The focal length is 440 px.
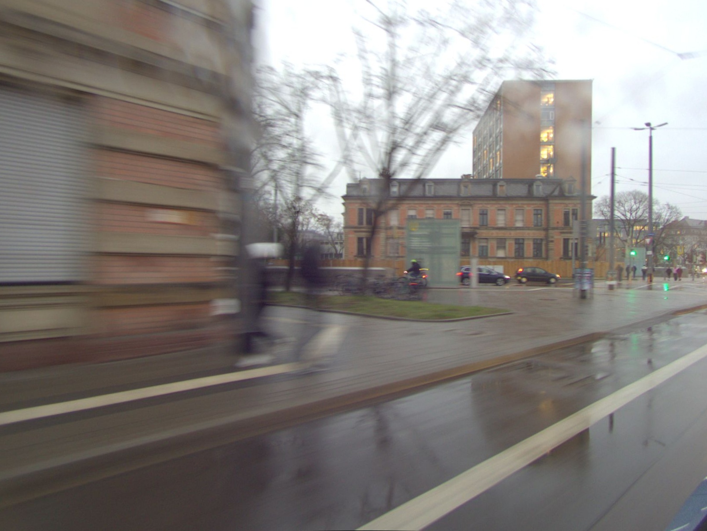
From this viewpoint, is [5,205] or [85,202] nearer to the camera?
[5,205]

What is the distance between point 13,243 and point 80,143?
147cm

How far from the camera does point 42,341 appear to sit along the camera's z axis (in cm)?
558

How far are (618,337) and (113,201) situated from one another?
391 inches

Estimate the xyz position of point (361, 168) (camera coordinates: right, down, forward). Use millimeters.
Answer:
(316, -3495, 16454)

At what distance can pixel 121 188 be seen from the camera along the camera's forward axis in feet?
19.6

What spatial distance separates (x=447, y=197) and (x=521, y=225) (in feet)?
36.9

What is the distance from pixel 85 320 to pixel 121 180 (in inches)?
72.1

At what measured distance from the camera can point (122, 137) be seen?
596 centimetres

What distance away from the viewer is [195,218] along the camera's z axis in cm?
668

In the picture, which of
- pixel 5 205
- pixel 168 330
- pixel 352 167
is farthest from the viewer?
pixel 352 167

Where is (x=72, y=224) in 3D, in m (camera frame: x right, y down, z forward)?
(-3.69, -0.52, 5.90)

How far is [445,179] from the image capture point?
6620 centimetres

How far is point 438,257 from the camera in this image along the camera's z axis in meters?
26.8

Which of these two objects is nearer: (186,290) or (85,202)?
(85,202)

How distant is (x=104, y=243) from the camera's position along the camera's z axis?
5.83 metres

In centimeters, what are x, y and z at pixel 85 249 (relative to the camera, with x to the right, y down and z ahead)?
(-355, -20, 595)

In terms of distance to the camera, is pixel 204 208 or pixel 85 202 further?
pixel 204 208

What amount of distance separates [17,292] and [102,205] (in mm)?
1381

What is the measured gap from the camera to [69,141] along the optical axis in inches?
232

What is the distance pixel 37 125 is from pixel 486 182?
64.9 metres

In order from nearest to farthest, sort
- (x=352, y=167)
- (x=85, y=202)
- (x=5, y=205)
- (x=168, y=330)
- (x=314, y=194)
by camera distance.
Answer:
(x=5, y=205), (x=85, y=202), (x=168, y=330), (x=352, y=167), (x=314, y=194)

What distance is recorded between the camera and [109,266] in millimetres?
5963
